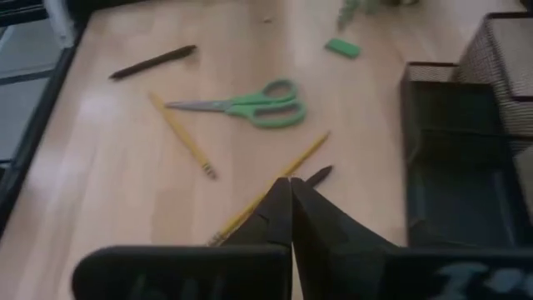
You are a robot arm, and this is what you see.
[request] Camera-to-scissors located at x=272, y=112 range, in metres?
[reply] 0.35
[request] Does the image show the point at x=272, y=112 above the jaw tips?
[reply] yes
